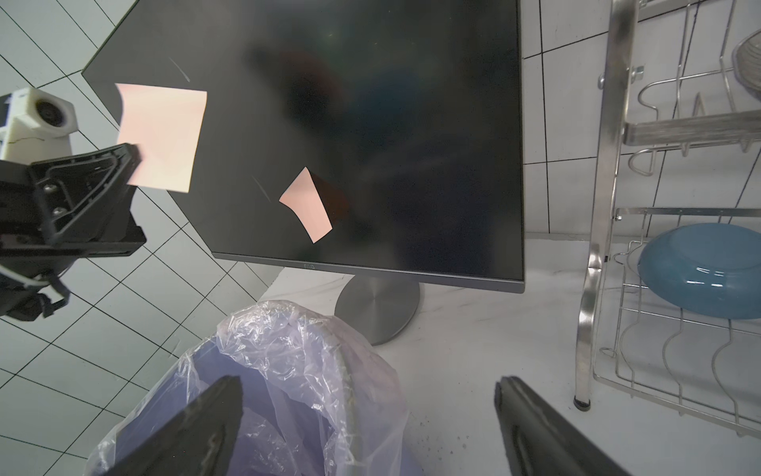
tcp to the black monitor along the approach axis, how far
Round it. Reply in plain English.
Close to 20 centimetres.

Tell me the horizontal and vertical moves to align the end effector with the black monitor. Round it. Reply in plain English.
Just 0 centimetres left and 9 centimetres up.

